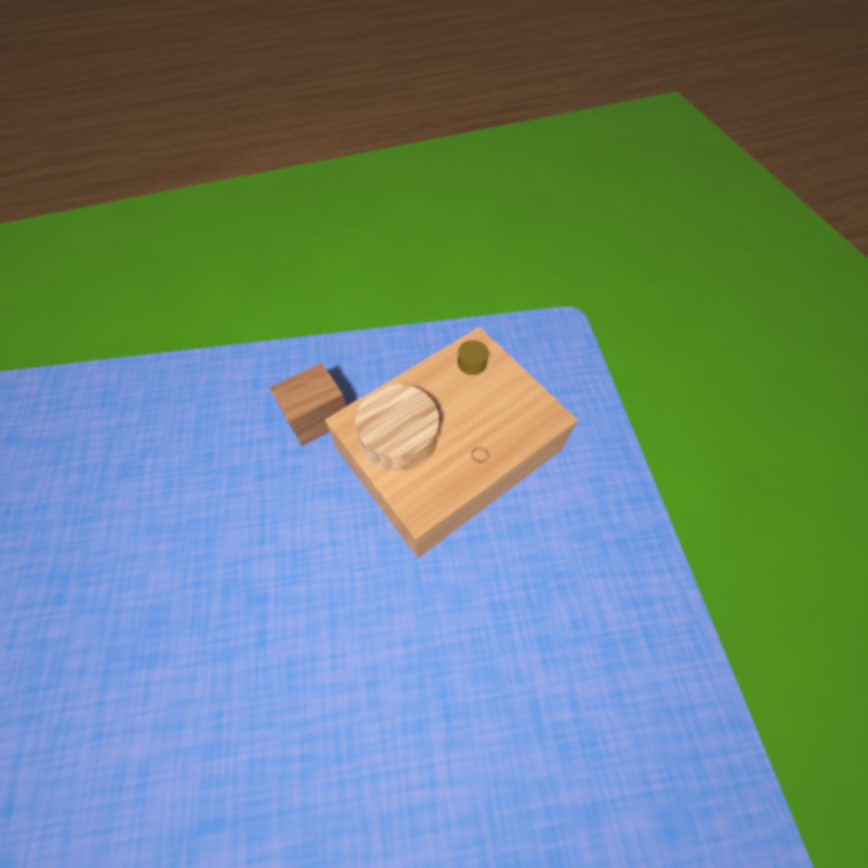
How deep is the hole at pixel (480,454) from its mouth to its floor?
0.5 centimetres

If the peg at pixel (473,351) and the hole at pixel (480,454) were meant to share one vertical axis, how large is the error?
5.7 centimetres

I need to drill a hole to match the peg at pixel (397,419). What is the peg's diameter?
4.0 centimetres

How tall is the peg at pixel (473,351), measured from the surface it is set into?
1.0 centimetres

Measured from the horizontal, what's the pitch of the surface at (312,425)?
90 deg

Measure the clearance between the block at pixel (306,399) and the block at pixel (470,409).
1.1 centimetres

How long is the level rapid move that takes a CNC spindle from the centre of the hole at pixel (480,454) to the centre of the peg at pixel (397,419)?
4.3 centimetres

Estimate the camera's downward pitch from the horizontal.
61 deg

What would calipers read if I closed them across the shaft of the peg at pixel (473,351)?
1.7 centimetres

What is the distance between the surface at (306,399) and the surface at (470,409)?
9.1 centimetres

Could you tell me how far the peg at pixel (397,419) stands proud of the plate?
1.7 centimetres

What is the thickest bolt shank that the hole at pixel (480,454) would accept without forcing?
0.9 centimetres

